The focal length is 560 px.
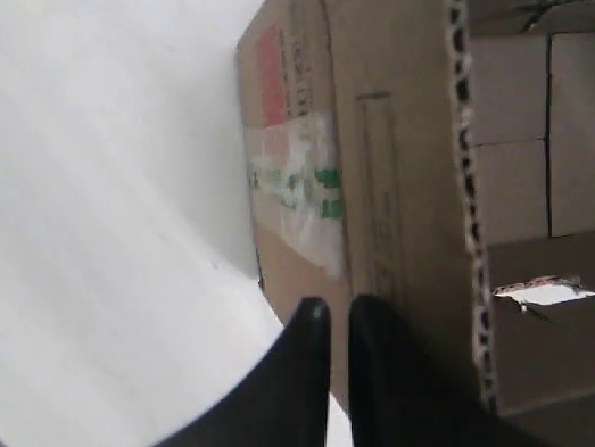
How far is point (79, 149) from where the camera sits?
30.3 cm

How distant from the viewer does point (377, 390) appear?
80 millimetres

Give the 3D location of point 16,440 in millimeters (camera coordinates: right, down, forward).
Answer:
(-153, 119, 319)

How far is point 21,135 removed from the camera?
29.5 centimetres

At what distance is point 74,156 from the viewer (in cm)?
30.2

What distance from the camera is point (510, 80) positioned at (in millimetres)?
341

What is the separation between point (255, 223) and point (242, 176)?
0.03 m

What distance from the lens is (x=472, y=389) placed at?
3.54 inches

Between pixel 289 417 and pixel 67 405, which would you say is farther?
pixel 67 405

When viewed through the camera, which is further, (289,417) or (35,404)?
(35,404)

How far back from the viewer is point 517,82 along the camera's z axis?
1.123 ft

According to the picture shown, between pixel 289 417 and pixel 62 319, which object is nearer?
pixel 289 417

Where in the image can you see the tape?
(303, 187)

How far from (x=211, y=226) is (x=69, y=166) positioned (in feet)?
0.26

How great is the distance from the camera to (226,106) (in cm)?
31.5

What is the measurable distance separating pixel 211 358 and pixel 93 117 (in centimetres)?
15.1

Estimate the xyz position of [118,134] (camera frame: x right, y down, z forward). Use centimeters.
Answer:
(-9.6, -4.8, 30.6)

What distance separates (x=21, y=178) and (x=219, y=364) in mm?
149
